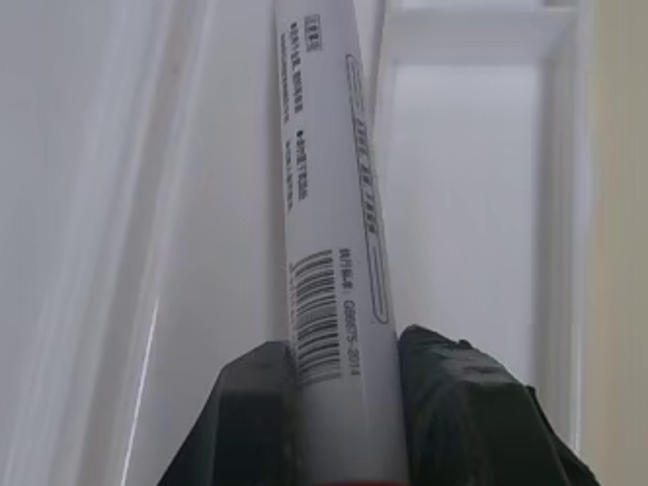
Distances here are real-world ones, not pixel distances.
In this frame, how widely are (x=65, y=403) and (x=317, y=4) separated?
86 mm

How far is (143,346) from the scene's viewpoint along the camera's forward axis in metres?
0.147

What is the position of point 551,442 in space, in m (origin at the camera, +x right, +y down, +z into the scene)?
(0.021, 0.019, 0.072)

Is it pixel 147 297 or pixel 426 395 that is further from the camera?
pixel 147 297

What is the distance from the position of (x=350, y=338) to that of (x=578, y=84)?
3.46 inches

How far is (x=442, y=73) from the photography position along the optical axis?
166 millimetres

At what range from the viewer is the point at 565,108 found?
0.518 ft

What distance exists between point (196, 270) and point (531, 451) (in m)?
0.095

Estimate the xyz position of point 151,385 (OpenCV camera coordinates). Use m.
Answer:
(-0.033, 0.027, 0.144)

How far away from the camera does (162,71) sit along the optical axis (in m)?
0.166

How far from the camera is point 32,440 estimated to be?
0.469 feet

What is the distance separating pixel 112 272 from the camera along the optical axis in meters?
0.150

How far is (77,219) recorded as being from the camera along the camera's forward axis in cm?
16.0

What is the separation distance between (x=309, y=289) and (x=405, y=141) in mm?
67

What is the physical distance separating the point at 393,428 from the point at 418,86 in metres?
0.094

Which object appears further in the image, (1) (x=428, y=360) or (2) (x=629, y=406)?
(2) (x=629, y=406)

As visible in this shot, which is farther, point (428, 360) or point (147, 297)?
point (147, 297)

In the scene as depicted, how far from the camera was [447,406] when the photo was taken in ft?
0.254

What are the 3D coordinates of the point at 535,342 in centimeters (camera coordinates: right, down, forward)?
(3.8, 1.8, 14.1)

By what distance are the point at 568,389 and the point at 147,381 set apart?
0.252 feet

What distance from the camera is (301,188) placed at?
0.113 meters
